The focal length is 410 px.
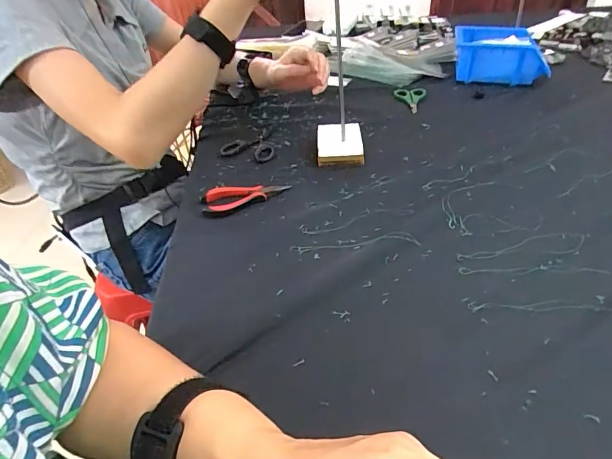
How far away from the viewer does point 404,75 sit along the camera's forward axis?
83.7 centimetres

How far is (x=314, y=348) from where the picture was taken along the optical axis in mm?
382

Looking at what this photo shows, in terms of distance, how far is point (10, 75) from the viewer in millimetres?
514

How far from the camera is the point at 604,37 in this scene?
2.967ft

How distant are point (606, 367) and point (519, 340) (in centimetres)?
7.3

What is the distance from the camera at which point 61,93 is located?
1.601 ft

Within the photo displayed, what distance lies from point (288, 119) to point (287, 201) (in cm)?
24.4

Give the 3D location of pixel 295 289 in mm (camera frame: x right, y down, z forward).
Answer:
(-11, 64, 436)

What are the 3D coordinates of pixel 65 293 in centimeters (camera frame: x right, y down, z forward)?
(-17.3, 4.6, 30.5)

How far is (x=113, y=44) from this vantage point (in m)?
0.677

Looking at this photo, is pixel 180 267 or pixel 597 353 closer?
pixel 597 353

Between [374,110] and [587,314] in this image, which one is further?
[374,110]

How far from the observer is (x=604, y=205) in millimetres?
506

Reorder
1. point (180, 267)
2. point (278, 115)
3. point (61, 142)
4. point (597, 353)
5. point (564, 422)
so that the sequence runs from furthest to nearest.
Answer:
1. point (278, 115)
2. point (61, 142)
3. point (180, 267)
4. point (597, 353)
5. point (564, 422)

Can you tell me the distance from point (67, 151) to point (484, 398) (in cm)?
65.8

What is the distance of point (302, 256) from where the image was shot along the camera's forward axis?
47.5 centimetres

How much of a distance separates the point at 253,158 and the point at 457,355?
0.422m

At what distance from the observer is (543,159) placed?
22.81 inches

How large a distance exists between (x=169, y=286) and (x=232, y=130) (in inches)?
13.85

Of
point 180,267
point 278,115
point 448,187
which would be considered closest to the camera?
point 180,267

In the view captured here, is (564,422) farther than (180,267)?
No

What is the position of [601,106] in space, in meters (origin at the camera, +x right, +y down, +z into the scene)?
(0.541, -0.225, 0.707)

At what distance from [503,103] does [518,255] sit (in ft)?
1.370
